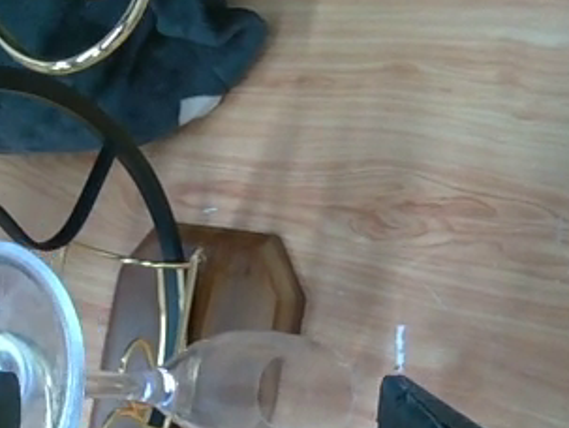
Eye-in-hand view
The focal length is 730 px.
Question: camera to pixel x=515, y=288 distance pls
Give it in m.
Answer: Around 0.39 m.

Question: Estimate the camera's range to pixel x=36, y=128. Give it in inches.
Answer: Around 17 in.

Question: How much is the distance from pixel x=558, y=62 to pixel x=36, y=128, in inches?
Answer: Around 12 in.

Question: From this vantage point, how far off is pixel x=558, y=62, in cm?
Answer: Around 41 cm.

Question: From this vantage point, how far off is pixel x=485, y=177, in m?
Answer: Around 0.41 m.

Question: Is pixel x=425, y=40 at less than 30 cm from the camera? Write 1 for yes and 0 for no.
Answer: 0

